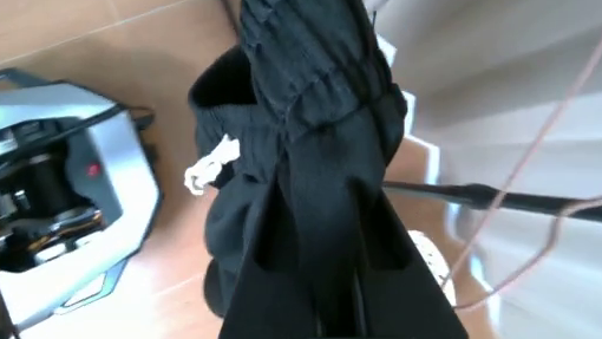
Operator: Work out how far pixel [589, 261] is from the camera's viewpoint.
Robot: The camera sees pixel [589, 261] at a depth of 35.8 inches.
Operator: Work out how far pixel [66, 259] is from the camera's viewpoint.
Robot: The camera sees pixel [66, 259] at a depth of 35.0 inches.
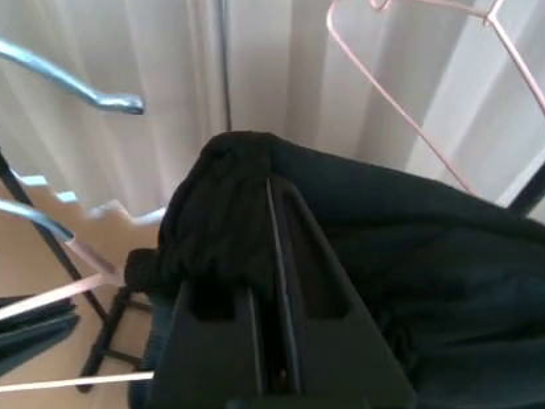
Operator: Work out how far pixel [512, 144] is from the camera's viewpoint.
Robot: The camera sees pixel [512, 144] at a depth of 36.3 inches.
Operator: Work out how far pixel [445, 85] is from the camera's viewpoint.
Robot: The camera sees pixel [445, 85] at a depth of 32.8 inches.
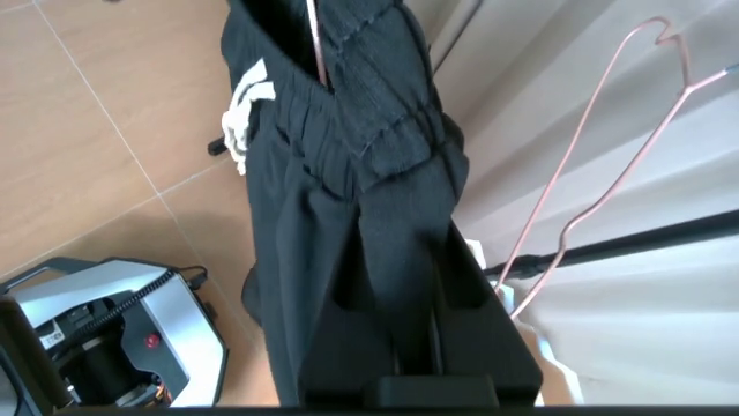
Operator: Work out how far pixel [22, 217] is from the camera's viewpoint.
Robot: The camera sees pixel [22, 217] at a depth of 42.5 inches.
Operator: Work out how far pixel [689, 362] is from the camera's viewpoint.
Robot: The camera sees pixel [689, 362] at a depth of 35.3 inches.
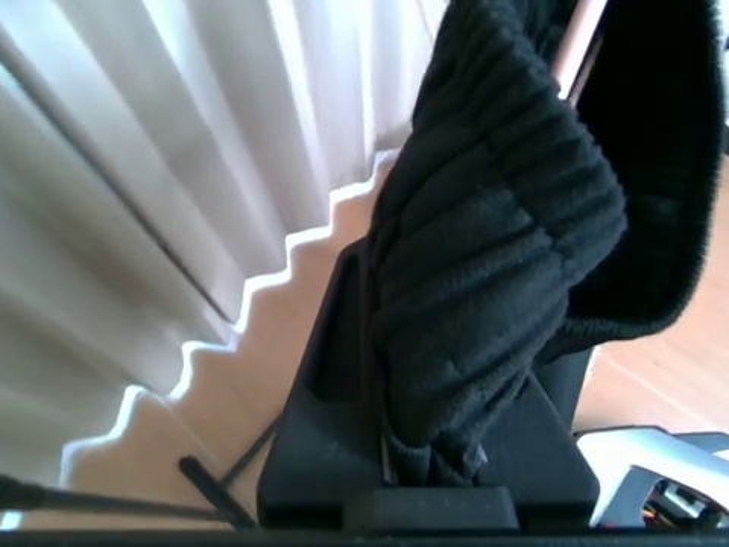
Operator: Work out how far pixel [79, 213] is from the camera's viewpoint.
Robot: The camera sees pixel [79, 213] at a depth of 32.4 inches.
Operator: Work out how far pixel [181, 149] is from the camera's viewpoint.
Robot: The camera sees pixel [181, 149] at a depth of 35.2 inches.
